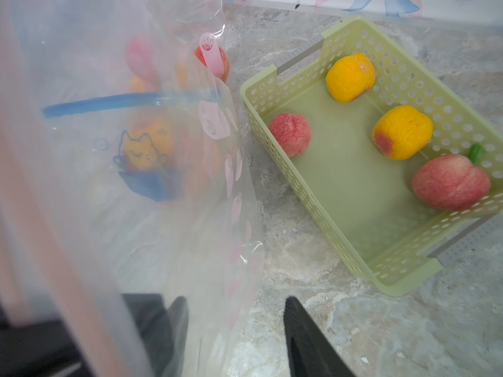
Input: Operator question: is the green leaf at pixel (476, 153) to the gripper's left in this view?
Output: no
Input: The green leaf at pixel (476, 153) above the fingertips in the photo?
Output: yes
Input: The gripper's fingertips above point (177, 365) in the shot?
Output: yes
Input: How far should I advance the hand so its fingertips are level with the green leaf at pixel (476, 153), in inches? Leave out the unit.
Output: 7.8
